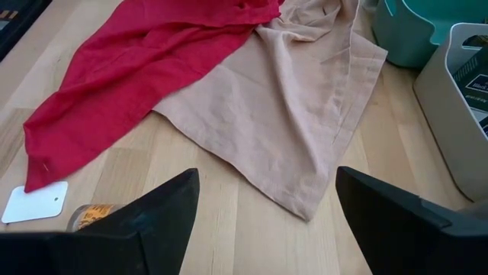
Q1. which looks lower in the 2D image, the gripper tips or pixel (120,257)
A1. Pixel (120,257).

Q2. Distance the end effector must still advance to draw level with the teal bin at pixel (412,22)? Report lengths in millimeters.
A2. 231 millimeters.

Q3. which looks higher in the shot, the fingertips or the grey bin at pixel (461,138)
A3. The grey bin at pixel (461,138).

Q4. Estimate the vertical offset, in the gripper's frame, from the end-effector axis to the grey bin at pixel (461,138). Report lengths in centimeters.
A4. 3.5 centimeters down.

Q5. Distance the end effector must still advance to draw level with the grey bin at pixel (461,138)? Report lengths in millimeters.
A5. 142 millimeters.

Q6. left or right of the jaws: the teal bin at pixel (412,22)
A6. Right.

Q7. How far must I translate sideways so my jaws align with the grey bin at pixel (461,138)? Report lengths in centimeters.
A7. 21.2 centimeters to the right.

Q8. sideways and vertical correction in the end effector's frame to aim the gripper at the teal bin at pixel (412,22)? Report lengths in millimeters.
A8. 191 millimeters to the right; 81 millimeters up.

